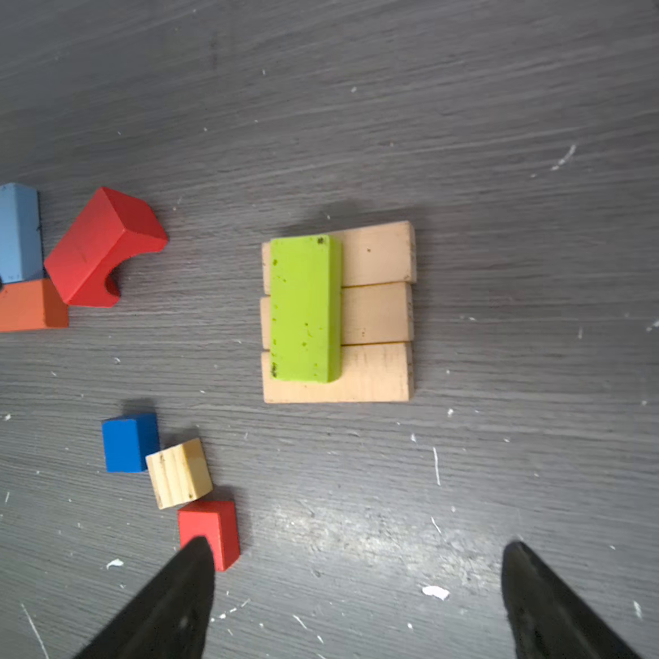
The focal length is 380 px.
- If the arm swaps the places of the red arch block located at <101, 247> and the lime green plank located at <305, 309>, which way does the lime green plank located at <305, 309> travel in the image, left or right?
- Left.
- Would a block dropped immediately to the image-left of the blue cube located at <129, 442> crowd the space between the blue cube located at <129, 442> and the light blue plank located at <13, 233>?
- Yes.
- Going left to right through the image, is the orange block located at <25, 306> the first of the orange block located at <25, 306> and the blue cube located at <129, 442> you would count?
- Yes.
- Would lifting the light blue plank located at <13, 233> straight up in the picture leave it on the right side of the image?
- No.
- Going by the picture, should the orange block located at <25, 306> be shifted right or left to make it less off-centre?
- Right.
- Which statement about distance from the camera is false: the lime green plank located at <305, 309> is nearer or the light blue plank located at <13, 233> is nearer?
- The light blue plank is nearer.
